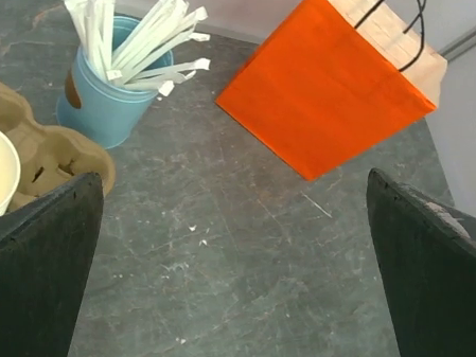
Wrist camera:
1. How far does the blue cup at (101, 108) sit to either side of the jaws? Tell me briefly.
15.5 cm to the left, approximately.
2. the depth at the blue cup at (101, 108)? Tell me briefly.
Depth: 52.8 cm.
